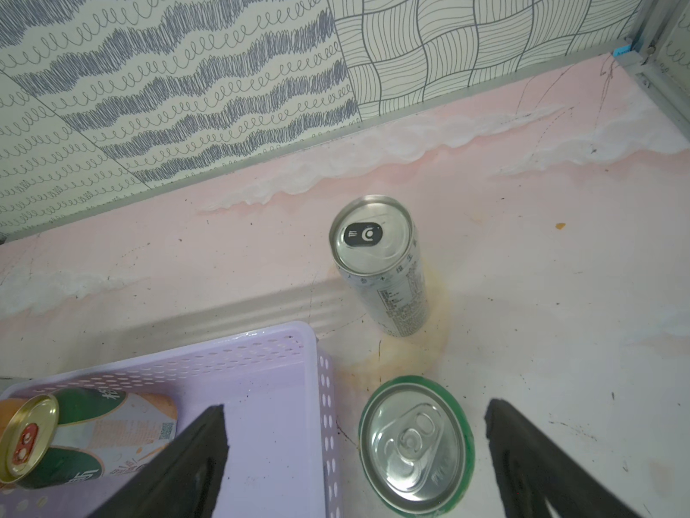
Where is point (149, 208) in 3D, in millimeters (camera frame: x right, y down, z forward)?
(-335, -82, 508)

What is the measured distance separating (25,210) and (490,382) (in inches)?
33.35

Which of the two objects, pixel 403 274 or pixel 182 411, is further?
pixel 182 411

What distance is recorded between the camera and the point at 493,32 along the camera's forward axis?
1.215 ft

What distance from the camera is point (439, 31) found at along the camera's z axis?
1.201ft

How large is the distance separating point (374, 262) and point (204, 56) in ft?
1.229

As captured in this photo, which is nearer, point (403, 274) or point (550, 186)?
point (403, 274)

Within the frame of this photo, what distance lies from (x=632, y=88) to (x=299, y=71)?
415mm

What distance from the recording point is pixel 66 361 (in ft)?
1.356

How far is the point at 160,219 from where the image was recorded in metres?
0.488

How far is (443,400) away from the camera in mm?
160

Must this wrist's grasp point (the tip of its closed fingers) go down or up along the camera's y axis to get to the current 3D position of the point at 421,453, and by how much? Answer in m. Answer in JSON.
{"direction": "down", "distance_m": 0.045}

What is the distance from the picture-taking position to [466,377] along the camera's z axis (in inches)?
10.21

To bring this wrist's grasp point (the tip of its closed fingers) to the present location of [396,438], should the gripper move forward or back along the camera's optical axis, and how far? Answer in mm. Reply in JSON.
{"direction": "forward", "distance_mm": 62}

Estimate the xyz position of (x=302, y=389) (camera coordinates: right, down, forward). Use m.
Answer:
(-0.043, 0.122, 0.297)

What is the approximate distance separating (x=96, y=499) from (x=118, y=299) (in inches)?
8.94

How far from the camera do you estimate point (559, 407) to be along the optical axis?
0.756 ft

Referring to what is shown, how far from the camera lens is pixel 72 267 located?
0.501 metres

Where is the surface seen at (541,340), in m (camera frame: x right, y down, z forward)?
(0.175, 0.067, 0.253)

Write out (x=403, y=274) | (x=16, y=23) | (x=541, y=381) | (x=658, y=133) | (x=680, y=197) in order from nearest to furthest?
1. (x=403, y=274)
2. (x=541, y=381)
3. (x=680, y=197)
4. (x=658, y=133)
5. (x=16, y=23)

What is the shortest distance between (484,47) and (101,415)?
57.1 centimetres

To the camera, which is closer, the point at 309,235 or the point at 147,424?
the point at 147,424

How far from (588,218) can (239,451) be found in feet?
1.343

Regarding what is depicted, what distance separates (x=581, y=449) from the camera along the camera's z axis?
0.710ft

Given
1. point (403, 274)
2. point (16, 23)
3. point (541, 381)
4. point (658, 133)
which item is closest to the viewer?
point (403, 274)

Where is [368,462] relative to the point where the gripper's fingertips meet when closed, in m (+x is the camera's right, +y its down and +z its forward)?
(0.009, 0.054, 0.063)

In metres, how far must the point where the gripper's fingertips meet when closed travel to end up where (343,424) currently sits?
0.201
